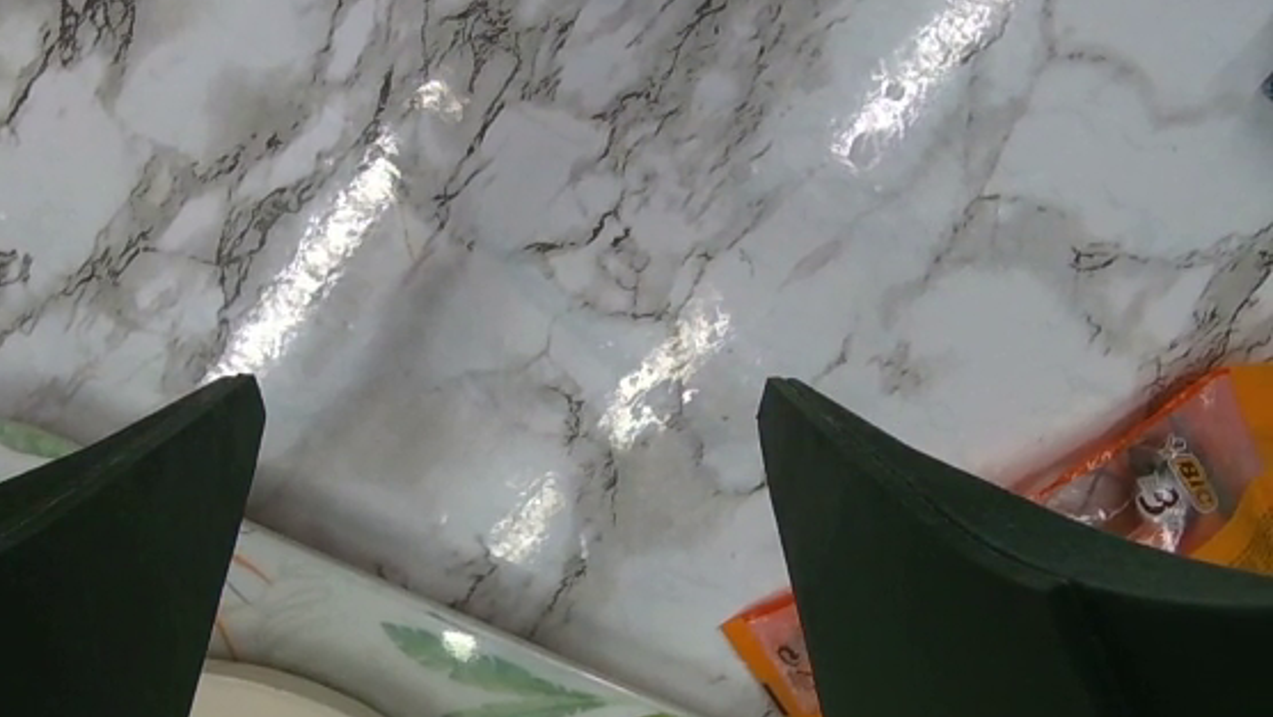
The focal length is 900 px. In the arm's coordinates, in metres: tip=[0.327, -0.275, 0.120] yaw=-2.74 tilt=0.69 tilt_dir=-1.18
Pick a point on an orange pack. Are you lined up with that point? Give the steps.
Orange pack: pixel (1184, 482)
Where the gripper would land if lowered vertically: (519, 284)
Gap right in the image: about 0.181 m
Gap up in the image: about -0.052 m
Image right, in the arm's axes = (cos(yaw), sin(yaw)) = (cos(-2.74), sin(-2.74)) = (-0.920, -0.391)
Image up, in the arm's axes = (-sin(yaw), cos(yaw)) = (0.391, -0.920)
Move = gap right * image right + gap up * image up = 0.181 * (-0.920, -0.391) + (-0.052) * (0.391, -0.920) = (-0.187, -0.023) m
Target = tip + move = (0.327, -0.275) + (-0.187, -0.023) = (0.140, -0.298) m
Distance to move = sqrt((-0.187)^2 + (-0.023)^2) = 0.188 m
Lined up (within 0.02 m)? 0.188 >= 0.02, so no
